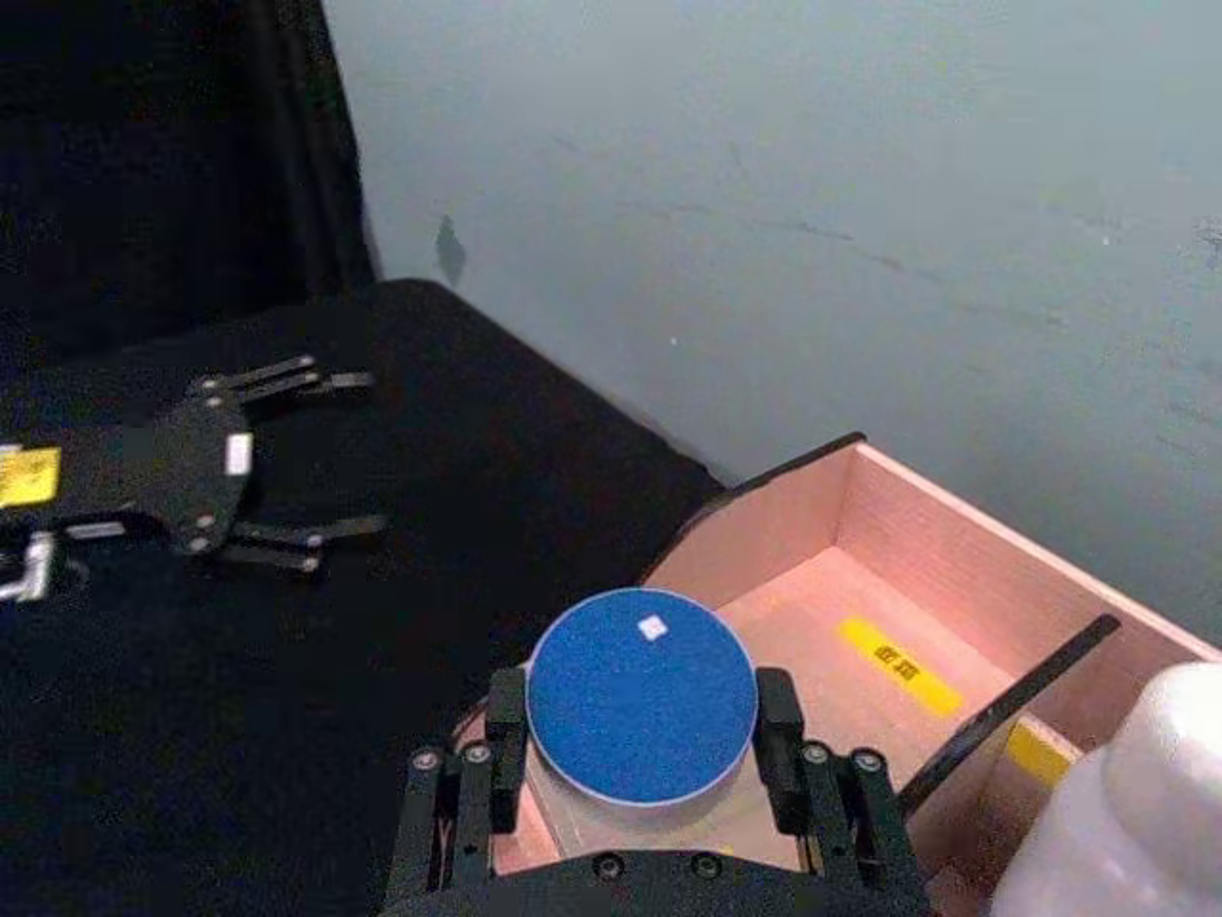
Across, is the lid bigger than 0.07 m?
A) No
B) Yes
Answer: A) No
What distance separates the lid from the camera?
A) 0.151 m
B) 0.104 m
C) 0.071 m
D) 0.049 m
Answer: A) 0.151 m
